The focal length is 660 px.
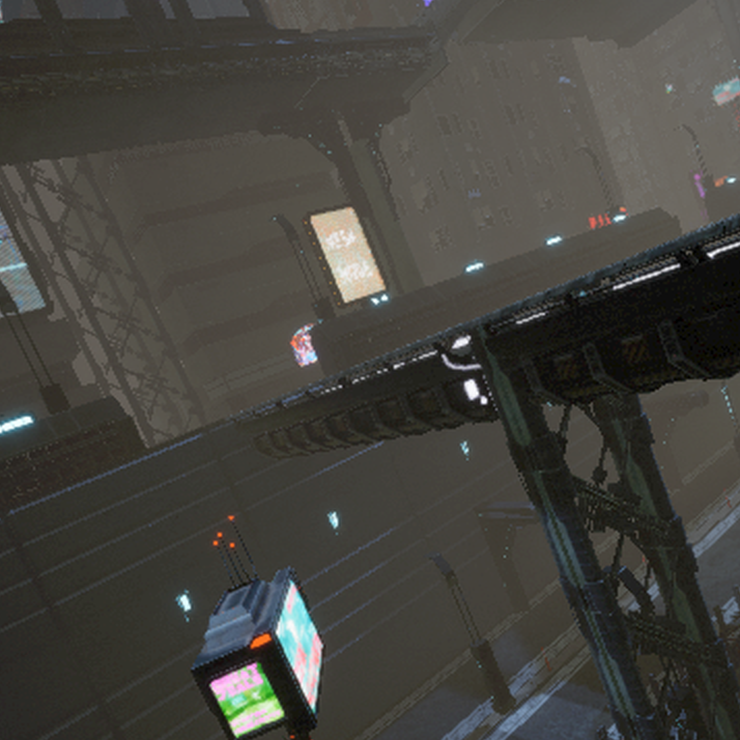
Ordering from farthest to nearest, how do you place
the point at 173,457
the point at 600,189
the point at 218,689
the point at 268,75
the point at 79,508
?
the point at 600,189 > the point at 268,75 > the point at 173,457 > the point at 79,508 > the point at 218,689

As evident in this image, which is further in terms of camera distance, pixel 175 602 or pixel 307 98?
pixel 307 98

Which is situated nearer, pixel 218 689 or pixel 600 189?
pixel 218 689

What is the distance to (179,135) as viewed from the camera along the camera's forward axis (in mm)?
29076

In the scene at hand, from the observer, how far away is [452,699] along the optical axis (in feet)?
72.8

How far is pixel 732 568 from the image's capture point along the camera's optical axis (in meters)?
22.6

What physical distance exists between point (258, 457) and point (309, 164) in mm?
21291

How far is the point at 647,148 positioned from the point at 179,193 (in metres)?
63.5

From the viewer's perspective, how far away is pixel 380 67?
2971 centimetres

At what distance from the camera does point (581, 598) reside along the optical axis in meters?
12.2

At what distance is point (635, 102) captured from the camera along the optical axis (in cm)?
7844

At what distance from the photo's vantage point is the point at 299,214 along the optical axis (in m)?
37.8

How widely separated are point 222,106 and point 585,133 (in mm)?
31474

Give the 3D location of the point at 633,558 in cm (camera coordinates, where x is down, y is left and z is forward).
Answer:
(820, -1145, 2689)

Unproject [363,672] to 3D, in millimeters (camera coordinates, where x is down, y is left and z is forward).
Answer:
(11056, 189, 23262)

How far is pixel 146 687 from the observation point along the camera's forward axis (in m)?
19.8

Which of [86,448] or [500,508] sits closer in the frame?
[86,448]

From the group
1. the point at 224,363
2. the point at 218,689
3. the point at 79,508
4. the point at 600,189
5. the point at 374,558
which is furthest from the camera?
the point at 600,189

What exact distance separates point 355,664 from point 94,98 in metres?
20.9

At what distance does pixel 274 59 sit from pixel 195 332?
13.7 metres

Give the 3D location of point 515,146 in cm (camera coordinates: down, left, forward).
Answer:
(-1483, -1000, 4568)

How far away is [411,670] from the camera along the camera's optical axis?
79.2 ft

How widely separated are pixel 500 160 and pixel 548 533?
1502 inches
